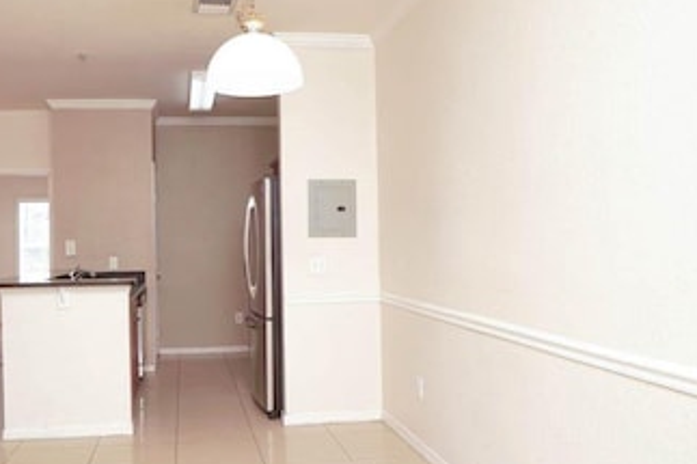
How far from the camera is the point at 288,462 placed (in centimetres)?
355

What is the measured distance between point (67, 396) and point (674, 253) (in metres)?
3.61

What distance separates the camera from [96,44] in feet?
13.9

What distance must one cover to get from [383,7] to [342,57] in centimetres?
59

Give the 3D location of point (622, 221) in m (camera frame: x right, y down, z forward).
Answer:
(0.82, -0.03, 2.07)

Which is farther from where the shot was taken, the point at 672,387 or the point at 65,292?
the point at 65,292

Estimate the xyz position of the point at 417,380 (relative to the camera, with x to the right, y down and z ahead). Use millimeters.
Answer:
(377, 875, 3781)

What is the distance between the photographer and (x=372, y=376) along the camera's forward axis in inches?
174

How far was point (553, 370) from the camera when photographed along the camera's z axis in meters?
2.44

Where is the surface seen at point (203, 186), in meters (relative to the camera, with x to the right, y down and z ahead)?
(-1.69, -0.52, 7.03)

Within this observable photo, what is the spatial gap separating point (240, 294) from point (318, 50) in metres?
3.50

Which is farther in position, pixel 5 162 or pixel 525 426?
pixel 5 162

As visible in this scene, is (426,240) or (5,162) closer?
(426,240)

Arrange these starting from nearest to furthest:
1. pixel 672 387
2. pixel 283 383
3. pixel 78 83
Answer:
pixel 672 387, pixel 283 383, pixel 78 83

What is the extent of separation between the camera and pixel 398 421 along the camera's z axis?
412cm

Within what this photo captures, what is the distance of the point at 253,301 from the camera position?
4.63 m

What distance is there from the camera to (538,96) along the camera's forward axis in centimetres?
250

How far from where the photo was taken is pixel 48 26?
12.6ft

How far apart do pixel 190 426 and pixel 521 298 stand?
263cm

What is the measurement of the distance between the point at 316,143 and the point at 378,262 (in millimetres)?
925

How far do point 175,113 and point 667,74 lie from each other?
18.2 feet

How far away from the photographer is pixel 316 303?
430 centimetres

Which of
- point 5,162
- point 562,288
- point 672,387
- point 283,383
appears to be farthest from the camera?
point 5,162
